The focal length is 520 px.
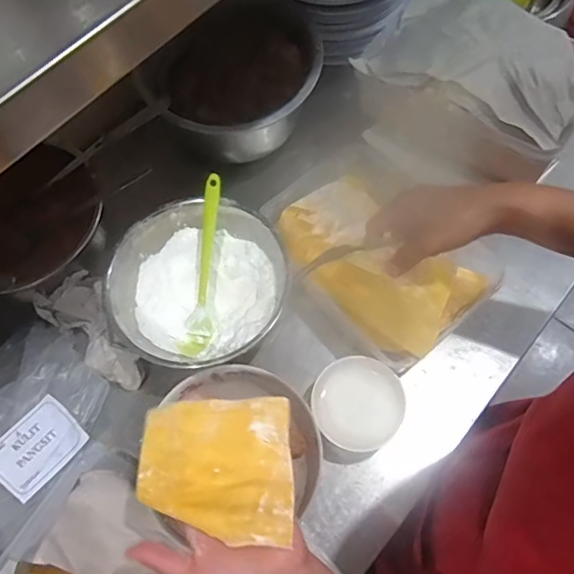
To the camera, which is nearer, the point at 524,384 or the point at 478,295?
the point at 478,295

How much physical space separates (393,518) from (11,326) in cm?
45.5

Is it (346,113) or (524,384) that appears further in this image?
(524,384)

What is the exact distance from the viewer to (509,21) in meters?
0.551

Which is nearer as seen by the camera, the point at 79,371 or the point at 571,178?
the point at 79,371

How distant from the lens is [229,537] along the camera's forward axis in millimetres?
368

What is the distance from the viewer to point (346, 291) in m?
0.527

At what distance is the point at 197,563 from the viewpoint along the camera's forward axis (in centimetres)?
36.5

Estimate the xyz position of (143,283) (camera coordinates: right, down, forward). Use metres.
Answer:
(-0.160, -0.004, 0.584)

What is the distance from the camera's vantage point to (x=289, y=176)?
69.3 cm

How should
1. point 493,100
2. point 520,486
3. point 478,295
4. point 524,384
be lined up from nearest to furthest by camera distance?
point 520,486 → point 493,100 → point 478,295 → point 524,384

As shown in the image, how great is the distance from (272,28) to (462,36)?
8.53 inches

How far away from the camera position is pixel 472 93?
513 millimetres

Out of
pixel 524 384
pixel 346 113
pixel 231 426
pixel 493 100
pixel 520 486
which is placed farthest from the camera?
pixel 524 384

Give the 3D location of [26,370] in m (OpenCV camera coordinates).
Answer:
(-0.274, 0.088, 0.551)

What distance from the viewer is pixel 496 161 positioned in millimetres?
552

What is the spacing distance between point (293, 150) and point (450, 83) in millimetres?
244

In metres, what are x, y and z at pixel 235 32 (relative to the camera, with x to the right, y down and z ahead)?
(-0.058, -0.290, 0.596)

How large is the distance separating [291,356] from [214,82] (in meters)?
0.329

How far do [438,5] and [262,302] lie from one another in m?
0.391

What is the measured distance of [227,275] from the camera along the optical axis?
23.59 inches

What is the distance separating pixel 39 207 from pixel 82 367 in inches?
7.26

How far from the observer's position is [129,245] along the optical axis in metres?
0.569
